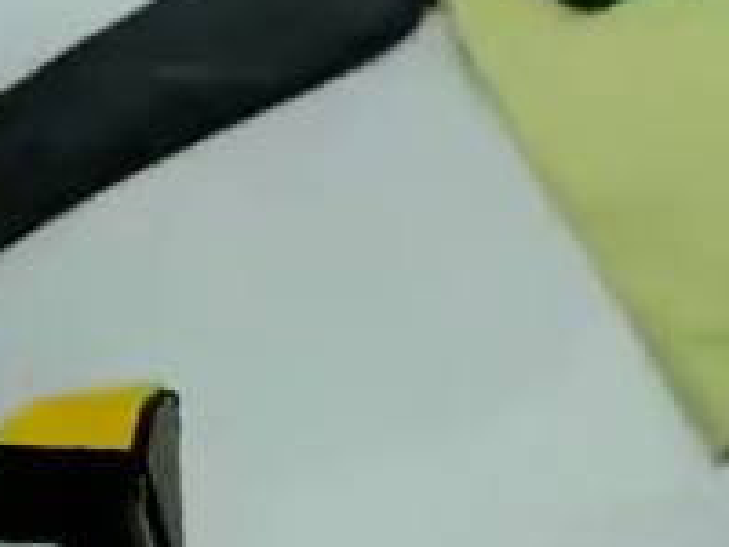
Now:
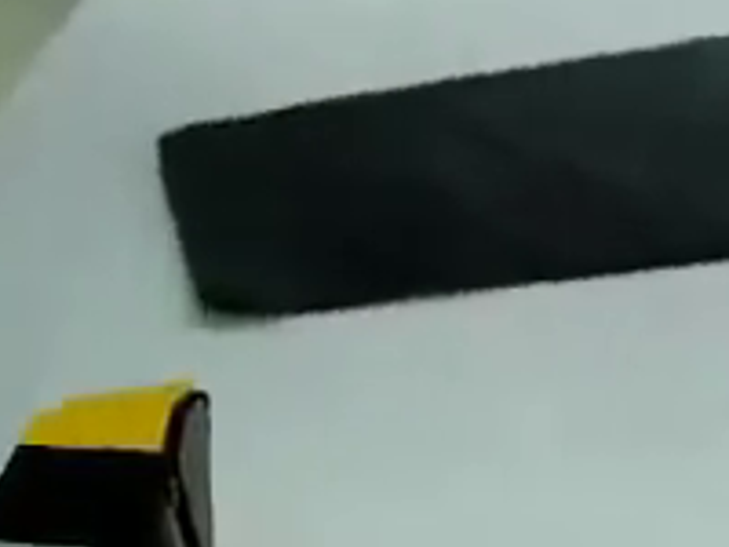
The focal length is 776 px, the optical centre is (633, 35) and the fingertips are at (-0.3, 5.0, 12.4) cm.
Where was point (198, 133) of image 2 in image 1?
out of view
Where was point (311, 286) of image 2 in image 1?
out of view
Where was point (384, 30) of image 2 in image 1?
[20, 35]
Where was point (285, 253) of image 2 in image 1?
out of view
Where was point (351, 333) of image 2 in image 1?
[19, 258]
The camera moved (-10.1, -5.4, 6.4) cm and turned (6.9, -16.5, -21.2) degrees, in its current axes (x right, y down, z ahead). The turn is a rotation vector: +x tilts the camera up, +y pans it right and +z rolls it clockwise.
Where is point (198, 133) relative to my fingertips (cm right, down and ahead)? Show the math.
In image 1: out of view, so can't triangulate
Depth by eye ≈ 25.3 cm
Right of the camera ≈ -16.1 cm
Down from the camera ≈ 3.6 cm
From the fingertips = (right, down, depth) - fingertips = (-16.1, 3.6, 25.3) - (-0.3, 5.0, 12.4) = (-15.8, -1.4, 12.9) cm
Between the fingers? no
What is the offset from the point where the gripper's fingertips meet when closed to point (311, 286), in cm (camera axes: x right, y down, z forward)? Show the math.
In image 1: out of view, so can't triangulate
Depth by eye ≈ 21.7 cm
Right of the camera ≈ -10.0 cm
Down from the camera ≈ 7.8 cm
From the fingertips = (right, down, depth) - fingertips = (-10.0, 7.8, 21.7) - (-0.3, 5.0, 12.4) = (-9.7, 2.8, 9.3) cm
Between the fingers? no
